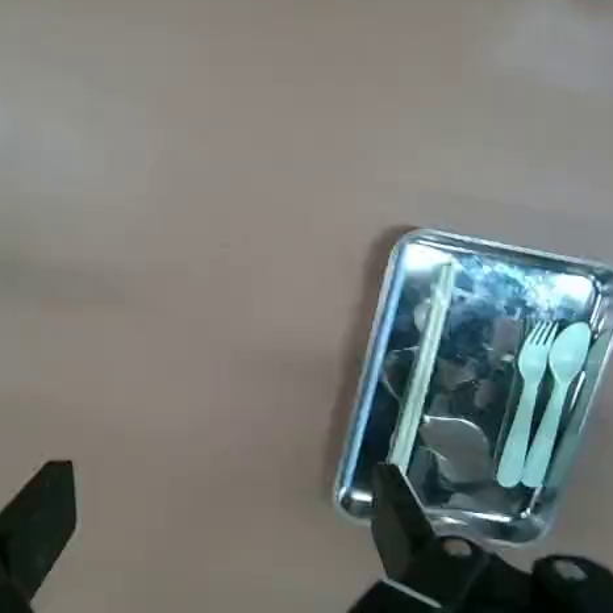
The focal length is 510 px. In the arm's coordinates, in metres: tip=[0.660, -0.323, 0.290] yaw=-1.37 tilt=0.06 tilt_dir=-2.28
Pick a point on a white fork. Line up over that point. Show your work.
White fork: pixel (538, 342)
Where the gripper would land: (236, 303)
Offset right in the image ≈ 0.267 m
Offset up in the image ≈ -0.036 m
Image right, in the arm's axes = (cos(yaw), sin(yaw)) = (cos(-1.37), sin(-1.37)) = (0.199, -0.980)
Image up, in the arm's axes = (-sin(yaw), cos(yaw)) = (0.980, 0.199)
Move = offset right × image right + offset up × image up = 0.267 × (0.199, -0.980) + (-0.036) × (0.980, 0.199) = (0.018, -0.269) m
New position = tip + move = (0.660, -0.323) + (0.018, -0.269) = (0.678, -0.592) m
Distance to move = √(0.018² + (-0.269)²) = 0.270 m
Already lined up (within 0.02 m)? 0.270 ≥ 0.02, so no
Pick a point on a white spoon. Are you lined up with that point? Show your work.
White spoon: pixel (568, 353)
Where the gripper would land: (236, 303)
Offset right in the image ≈ 0.292 m
Offset up in the image ≈ -0.044 m
Image right, in the arm's axes = (cos(yaw), sin(yaw)) = (cos(-1.37), sin(-1.37)) = (0.199, -0.980)
Image up, in the arm's axes = (-sin(yaw), cos(yaw)) = (0.980, 0.199)
Move = offset right × image right + offset up × image up = 0.292 × (0.199, -0.980) + (-0.044) × (0.980, 0.199) = (0.015, -0.295) m
New position = tip + move = (0.660, -0.323) + (0.015, -0.295) = (0.675, -0.618) m
Distance to move = √(0.015² + (-0.295)²) = 0.295 m
Lined up (within 0.02 m)? 0.295 ≥ 0.02, so no
